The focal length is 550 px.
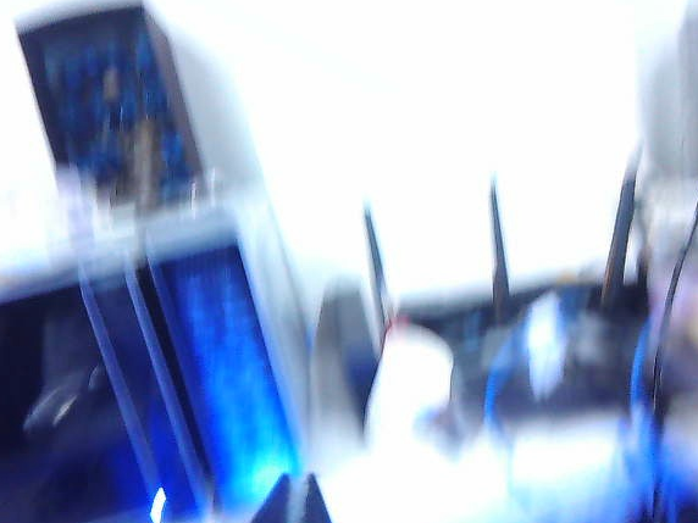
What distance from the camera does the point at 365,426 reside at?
61.9cm

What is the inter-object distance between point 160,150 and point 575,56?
686mm

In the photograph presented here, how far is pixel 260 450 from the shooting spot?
1.646 feet

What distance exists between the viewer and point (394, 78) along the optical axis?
0.856m

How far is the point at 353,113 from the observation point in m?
0.861

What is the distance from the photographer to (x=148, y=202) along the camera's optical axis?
93.1 centimetres

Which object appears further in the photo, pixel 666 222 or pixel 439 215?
pixel 439 215

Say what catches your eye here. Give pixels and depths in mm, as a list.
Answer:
- button panel (226,371): 484 mm

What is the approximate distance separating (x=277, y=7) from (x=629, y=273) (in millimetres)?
602

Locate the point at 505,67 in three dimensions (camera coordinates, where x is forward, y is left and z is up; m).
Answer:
(0.869, -0.244, 0.302)

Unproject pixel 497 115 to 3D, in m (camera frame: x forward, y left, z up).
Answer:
(0.883, -0.235, 0.232)

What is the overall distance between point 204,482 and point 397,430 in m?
0.199

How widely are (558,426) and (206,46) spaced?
84.4 cm

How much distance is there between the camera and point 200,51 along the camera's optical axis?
996mm

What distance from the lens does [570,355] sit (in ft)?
1.845

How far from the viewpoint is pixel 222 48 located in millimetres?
997

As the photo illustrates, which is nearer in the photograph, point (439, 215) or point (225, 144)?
point (439, 215)

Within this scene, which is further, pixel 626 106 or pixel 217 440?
pixel 626 106
